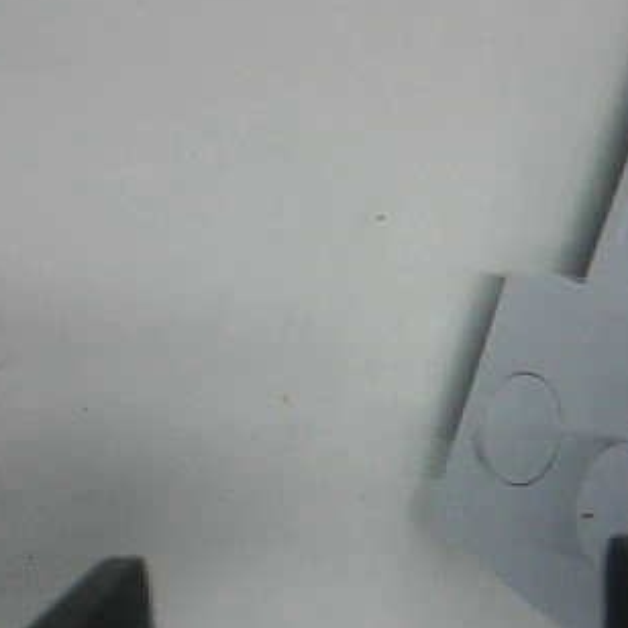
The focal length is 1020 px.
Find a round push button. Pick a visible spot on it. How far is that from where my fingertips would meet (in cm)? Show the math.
Where the fingertips would meet: at (367, 619), depth ≈ 12.0 cm
Round push button: at (520, 427), depth ≈ 31.9 cm
Forward = object depth - fingertip depth = 31.9 - 12.0 = 19.9 cm
Right of the fingertips ≈ 4.8 cm
Down from the fingertips ≈ -0.9 cm
Distance = sqrt(forward^2 + right^2 + down^2) = sqrt(19.9^2 + 4.8^2 + (-0.9)^2) = 20.5 cm
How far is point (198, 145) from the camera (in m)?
0.286
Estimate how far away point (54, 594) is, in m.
0.307
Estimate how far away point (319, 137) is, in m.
0.304
